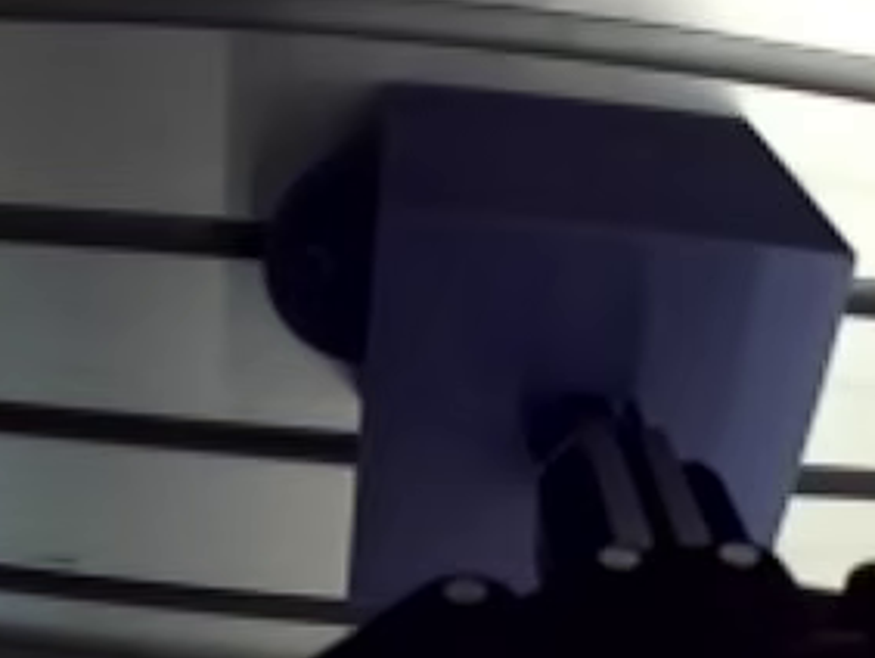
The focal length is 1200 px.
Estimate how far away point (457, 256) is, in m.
0.176
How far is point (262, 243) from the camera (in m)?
0.256
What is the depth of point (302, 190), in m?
0.241
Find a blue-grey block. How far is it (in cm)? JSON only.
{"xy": [612, 256], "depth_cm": 17.6}
